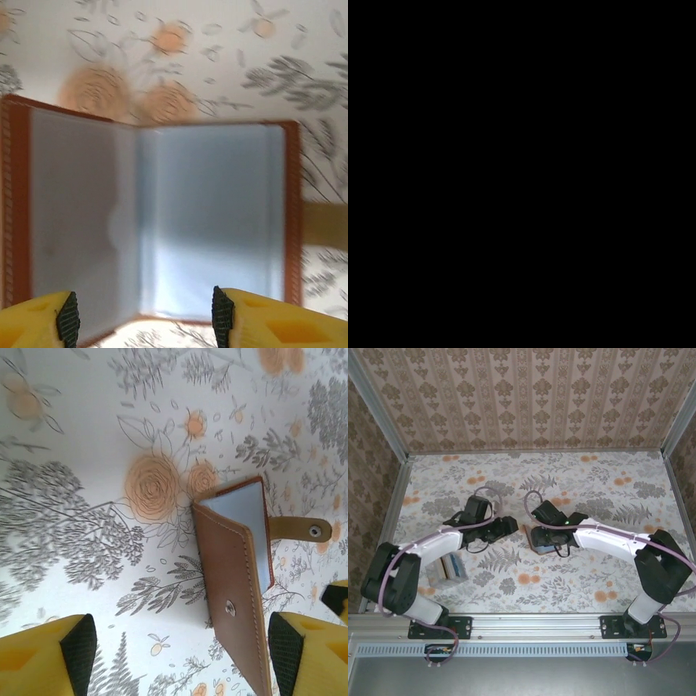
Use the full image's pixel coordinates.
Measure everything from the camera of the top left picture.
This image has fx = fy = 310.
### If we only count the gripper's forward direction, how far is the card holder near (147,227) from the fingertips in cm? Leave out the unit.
7.1

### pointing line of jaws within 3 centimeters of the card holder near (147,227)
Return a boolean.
true

